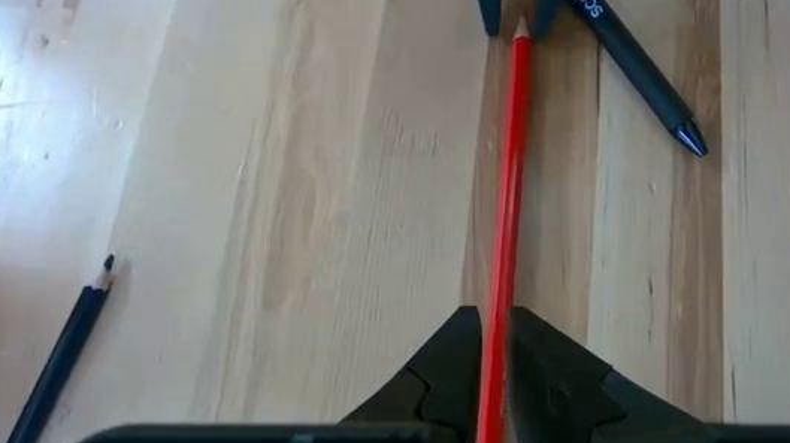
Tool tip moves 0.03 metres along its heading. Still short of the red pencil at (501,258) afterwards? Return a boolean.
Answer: true
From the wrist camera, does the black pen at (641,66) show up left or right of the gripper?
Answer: right
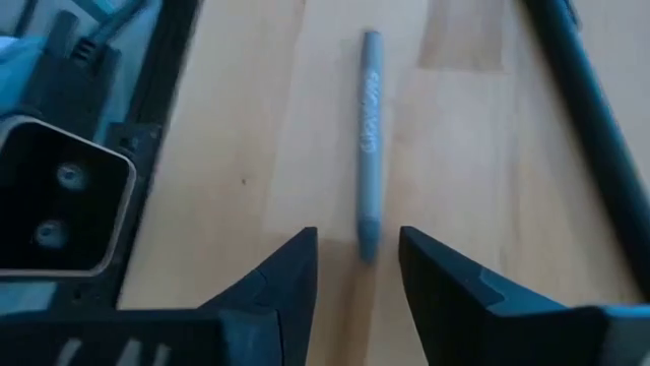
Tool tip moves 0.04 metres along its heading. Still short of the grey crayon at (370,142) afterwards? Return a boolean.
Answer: false
